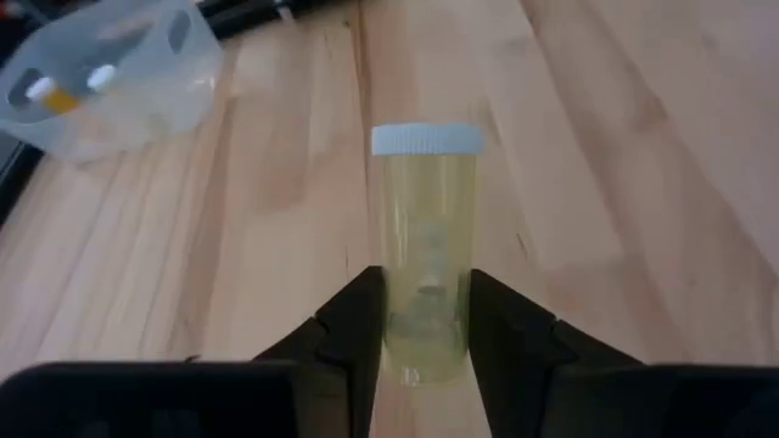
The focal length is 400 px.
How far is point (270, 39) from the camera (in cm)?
41.3
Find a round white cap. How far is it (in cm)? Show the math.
Location: (41, 89)
Opposite edges: (29, 98), (53, 79)
Size in the image = sqrt((53 - 29)^2 + (98 - 79)^2) = 31 px
True size ≈ 2.9 cm
Depth = focal length * true size / size in the image = 400 * 2.9 / 31 = 37.4 cm
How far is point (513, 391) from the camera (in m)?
0.07
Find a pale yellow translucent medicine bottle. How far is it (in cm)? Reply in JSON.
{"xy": [429, 152], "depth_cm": 9.1}
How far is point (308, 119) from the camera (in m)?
0.32
